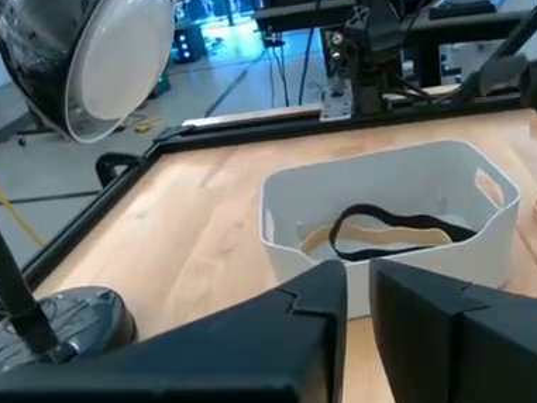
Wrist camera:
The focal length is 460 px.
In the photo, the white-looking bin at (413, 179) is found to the right of the gripper.
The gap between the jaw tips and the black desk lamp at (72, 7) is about 24.0cm.
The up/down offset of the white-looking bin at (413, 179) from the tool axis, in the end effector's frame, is 8.1cm down.
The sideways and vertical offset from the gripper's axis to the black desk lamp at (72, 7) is 14.4cm left and 6.8cm up.
